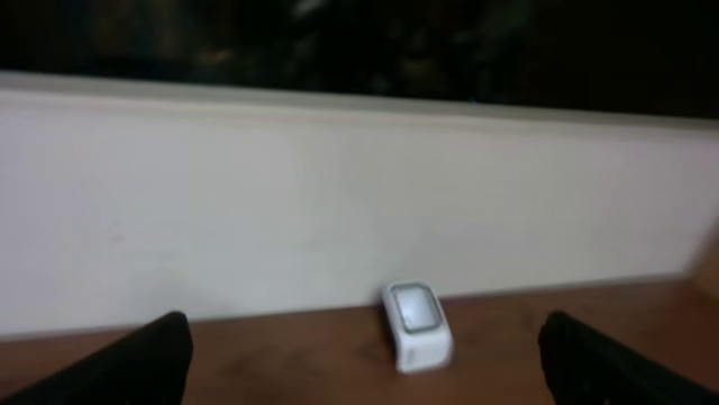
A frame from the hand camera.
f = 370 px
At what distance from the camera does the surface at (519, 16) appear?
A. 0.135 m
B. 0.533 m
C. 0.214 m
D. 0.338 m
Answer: B.
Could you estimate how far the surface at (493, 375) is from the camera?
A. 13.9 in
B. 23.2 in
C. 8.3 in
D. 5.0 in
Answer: B.
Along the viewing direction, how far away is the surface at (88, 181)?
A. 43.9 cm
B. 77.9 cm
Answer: A.
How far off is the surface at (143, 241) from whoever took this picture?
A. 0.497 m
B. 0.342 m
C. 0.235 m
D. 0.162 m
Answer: A.
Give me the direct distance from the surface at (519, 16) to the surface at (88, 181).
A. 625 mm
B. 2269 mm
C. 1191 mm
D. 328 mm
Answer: A.
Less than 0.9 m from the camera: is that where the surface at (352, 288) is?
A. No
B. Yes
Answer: B.
